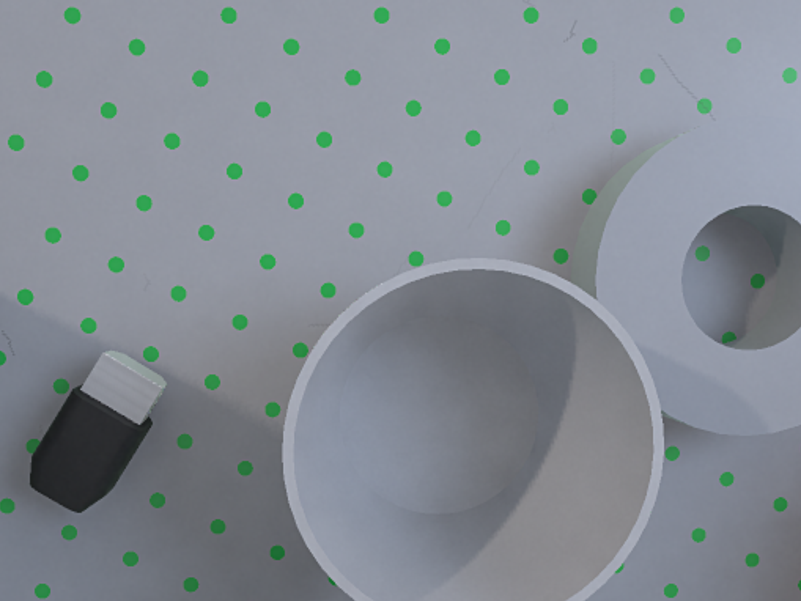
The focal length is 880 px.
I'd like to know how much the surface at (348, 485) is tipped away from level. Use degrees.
70
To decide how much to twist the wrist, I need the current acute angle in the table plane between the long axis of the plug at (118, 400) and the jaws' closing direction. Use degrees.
60
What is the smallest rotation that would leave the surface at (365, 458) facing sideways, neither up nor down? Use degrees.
90
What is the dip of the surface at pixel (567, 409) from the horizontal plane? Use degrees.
72
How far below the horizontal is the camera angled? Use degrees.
84
